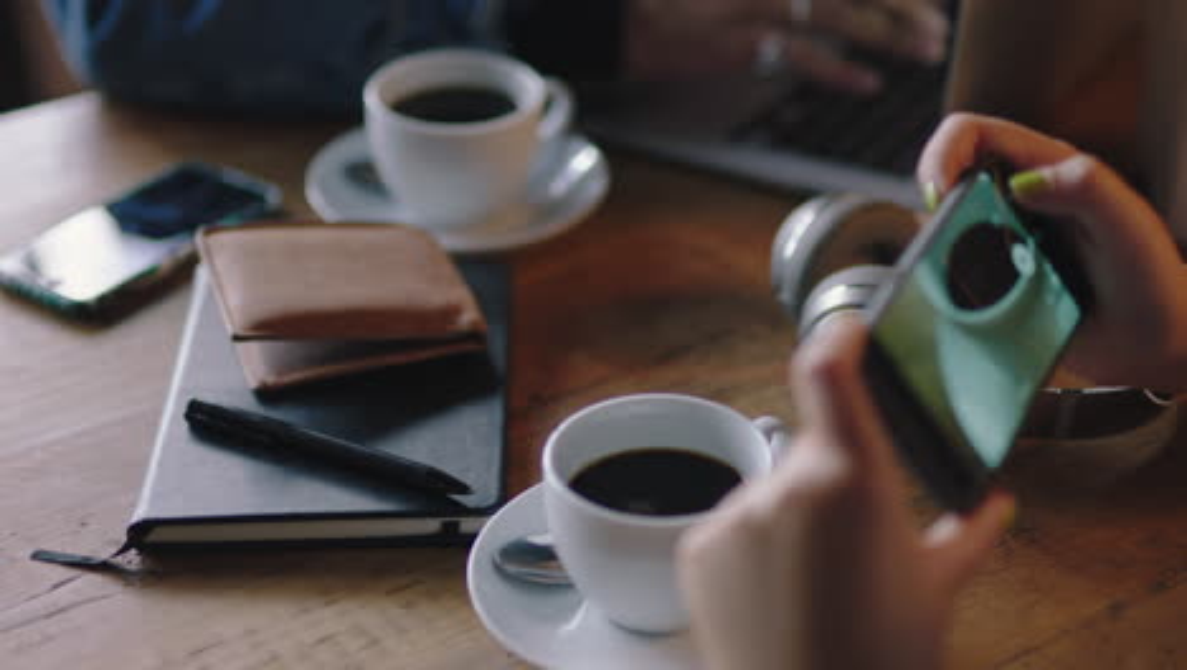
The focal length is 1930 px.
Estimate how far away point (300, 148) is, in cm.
103.9
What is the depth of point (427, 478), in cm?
76.4
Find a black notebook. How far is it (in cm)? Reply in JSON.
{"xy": [341, 409], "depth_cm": 81.5}
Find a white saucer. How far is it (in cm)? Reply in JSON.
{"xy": [500, 232], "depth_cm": 96.8}
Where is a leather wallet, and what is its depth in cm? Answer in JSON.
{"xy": [336, 298], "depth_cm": 83.3}
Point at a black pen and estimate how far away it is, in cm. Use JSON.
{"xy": [318, 445], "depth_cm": 78.1}
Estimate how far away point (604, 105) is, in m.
1.070
